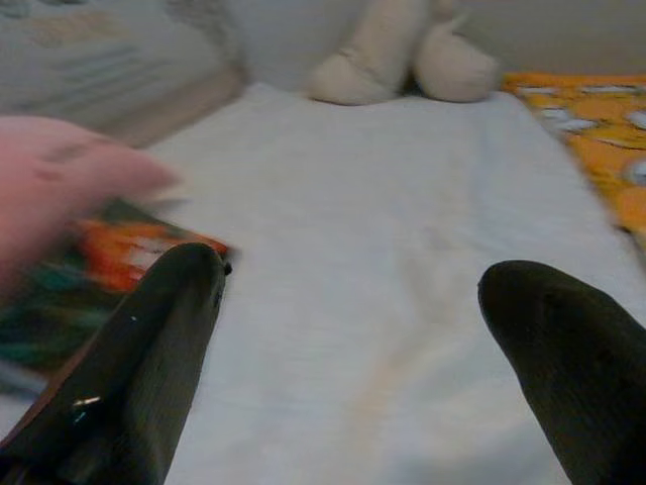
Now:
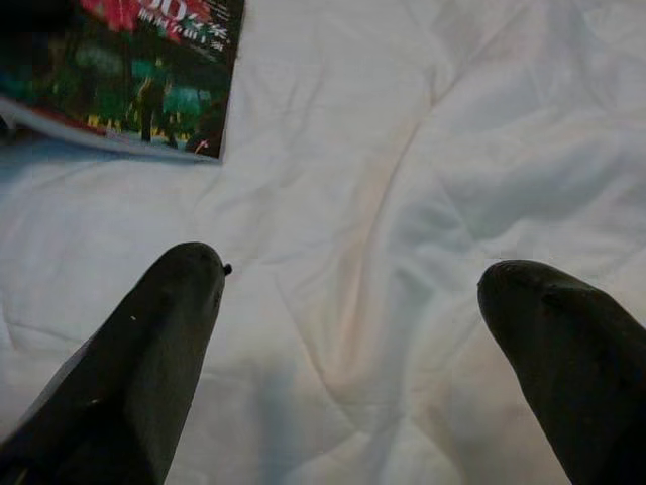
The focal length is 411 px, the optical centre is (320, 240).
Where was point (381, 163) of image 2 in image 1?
[357, 429]
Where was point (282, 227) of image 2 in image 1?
out of view
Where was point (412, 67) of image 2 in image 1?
[383, 326]
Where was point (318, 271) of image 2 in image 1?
out of view
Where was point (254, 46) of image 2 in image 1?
[253, 298]
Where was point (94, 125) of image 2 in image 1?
hidden
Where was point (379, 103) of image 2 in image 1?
[356, 362]
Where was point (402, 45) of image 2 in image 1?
[375, 304]
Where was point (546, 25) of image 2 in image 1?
hidden
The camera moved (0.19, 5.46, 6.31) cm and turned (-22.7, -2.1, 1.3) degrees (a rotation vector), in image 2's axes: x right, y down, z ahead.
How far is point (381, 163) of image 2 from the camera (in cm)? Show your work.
In image 1: (357, 429)
Lens distortion: small
With the camera's turn undone = (357, 429) rotated by (22.7, 2.1, -1.3) degrees = (371, 254)
Shift in y = 254 - 163 = 91 px
Pixels from centre = 254 - 240 = 14 px
Depth = (focal length · move down - pixels from centre · move ahead) / shift = (411 · 5.46 - 14 · 6.31) / 91 = (2244.06 - 88.34) / 91 = 2155.72 / 91 = 23.7 cm
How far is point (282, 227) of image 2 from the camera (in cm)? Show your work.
In image 1: out of view, so can't triangulate
Depth ≈ 22.1 cm
